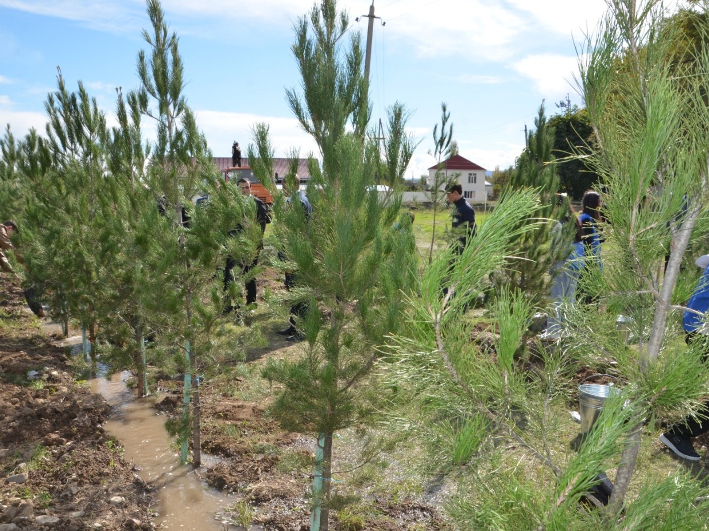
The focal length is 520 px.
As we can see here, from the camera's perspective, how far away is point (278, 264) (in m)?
2.85

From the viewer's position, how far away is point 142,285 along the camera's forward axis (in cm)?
397

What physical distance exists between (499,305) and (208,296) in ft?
11.4

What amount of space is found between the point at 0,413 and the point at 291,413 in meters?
3.92

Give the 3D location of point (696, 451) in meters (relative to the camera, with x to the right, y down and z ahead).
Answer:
(2.76, 1.50, 4.31)

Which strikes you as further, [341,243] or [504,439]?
[341,243]

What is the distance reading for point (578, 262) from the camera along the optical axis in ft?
5.54

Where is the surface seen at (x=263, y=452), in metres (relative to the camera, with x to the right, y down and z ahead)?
(-0.57, 1.16, 3.23)

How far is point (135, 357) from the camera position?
5.39m

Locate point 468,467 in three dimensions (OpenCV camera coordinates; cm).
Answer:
(30, 54, 141)

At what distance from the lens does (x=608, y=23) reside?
4.22 feet

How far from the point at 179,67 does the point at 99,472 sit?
134 inches

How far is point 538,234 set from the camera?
5646mm

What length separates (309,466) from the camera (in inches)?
121

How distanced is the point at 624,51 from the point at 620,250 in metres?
0.51

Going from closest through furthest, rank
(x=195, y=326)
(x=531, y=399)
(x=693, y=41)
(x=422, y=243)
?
1. (x=693, y=41)
2. (x=531, y=399)
3. (x=195, y=326)
4. (x=422, y=243)

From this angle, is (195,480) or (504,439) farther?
(195,480)

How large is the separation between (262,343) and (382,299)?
1.63 meters

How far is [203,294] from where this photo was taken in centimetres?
439

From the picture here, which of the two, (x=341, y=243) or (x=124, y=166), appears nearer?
(x=341, y=243)

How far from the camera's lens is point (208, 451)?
15.5ft

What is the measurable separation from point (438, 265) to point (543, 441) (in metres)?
0.60

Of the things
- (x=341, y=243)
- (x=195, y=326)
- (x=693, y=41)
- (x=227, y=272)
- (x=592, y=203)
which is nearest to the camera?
(x=693, y=41)
